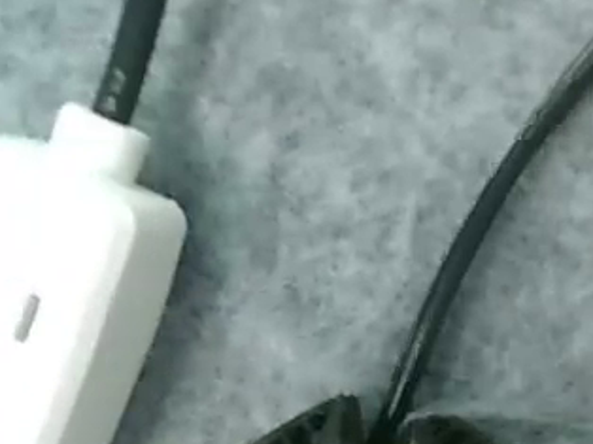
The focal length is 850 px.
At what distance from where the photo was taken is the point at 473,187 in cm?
11.2

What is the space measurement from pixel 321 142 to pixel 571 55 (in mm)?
36

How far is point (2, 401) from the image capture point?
0.374 ft

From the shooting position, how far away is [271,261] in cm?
12.3

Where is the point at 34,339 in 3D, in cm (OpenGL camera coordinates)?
(-3.2, -1.5, -11.3)

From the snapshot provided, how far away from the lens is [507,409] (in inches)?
4.33

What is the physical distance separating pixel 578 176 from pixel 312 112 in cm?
3.8

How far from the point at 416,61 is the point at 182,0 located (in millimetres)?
35

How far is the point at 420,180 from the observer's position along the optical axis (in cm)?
11.5

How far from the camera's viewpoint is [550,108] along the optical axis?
0.354ft

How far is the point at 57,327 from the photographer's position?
11.2cm

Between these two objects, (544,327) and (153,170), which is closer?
(544,327)

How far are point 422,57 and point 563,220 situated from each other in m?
0.03

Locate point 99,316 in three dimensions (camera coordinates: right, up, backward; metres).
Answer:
(-0.025, -0.012, -0.113)

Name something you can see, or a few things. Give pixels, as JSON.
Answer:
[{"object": "thin black cord", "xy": [501, 189]}]

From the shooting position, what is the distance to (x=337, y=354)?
0.390ft
